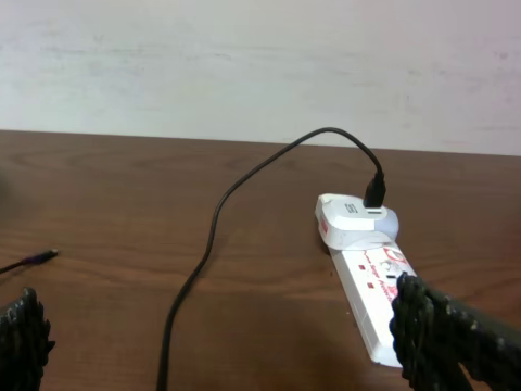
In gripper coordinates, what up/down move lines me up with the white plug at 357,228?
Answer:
down by 9.2 cm
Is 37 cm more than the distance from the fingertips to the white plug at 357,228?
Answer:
yes
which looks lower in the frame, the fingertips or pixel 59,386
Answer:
pixel 59,386
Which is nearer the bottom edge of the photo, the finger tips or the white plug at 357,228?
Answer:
the finger tips
